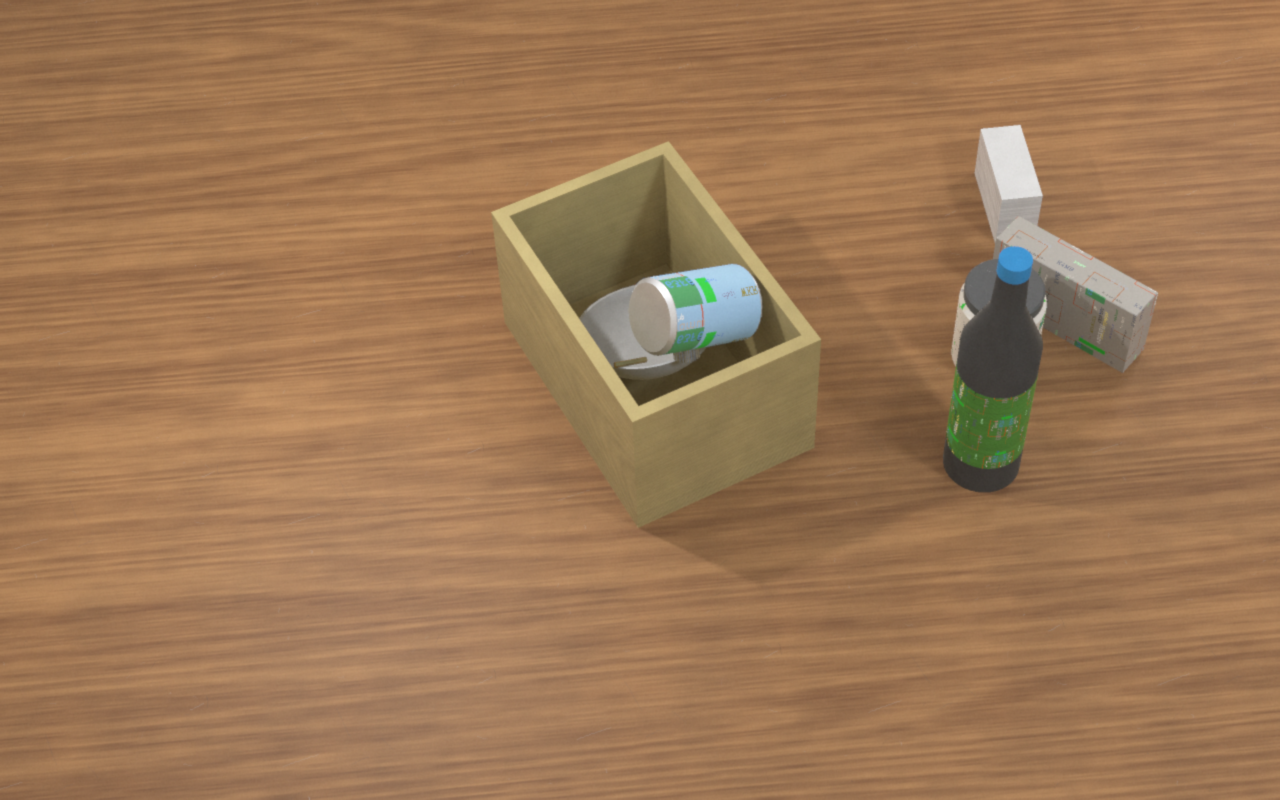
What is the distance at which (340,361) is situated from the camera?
216.4 centimetres

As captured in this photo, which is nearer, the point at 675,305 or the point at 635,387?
the point at 675,305

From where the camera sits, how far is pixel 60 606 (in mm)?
1987

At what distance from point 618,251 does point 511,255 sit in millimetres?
163

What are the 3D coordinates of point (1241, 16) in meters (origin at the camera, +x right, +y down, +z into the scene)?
(0.710, -0.453, 2.450)

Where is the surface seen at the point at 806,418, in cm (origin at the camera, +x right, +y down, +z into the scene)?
(16.3, 1.8, 203.1)

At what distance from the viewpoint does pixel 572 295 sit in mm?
2191

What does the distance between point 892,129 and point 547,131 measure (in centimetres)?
39.2

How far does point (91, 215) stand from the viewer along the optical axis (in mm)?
2303

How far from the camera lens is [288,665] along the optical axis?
193.9 cm

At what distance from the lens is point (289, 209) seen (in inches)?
90.56

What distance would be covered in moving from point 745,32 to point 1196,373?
69.0 cm

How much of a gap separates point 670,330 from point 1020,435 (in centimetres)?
35.5

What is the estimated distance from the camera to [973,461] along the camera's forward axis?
2.003m

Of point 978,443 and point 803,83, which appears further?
point 803,83

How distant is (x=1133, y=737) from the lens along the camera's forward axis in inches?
73.55

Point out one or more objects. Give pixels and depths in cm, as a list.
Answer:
- box (1085, 296): 208.7 cm
- bottle (994, 383): 190.4 cm

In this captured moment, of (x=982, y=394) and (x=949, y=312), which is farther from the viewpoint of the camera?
(x=949, y=312)
